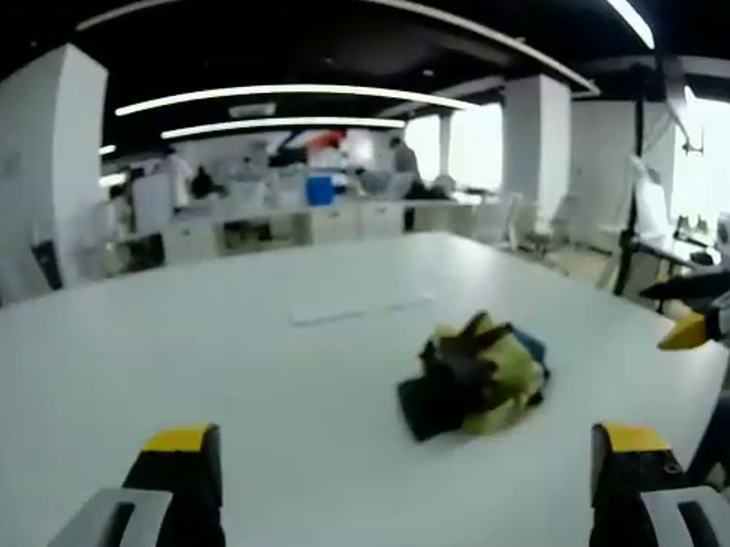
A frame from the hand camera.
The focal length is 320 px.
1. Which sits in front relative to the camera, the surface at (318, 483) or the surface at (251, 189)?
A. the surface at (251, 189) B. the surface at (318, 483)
B
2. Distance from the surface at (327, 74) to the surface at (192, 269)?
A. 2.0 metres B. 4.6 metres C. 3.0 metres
B
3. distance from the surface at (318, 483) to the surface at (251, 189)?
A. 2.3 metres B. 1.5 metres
A
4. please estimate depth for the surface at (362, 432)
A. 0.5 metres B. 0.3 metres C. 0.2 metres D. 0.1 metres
B
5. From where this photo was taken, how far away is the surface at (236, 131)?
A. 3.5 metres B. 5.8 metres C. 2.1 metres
B
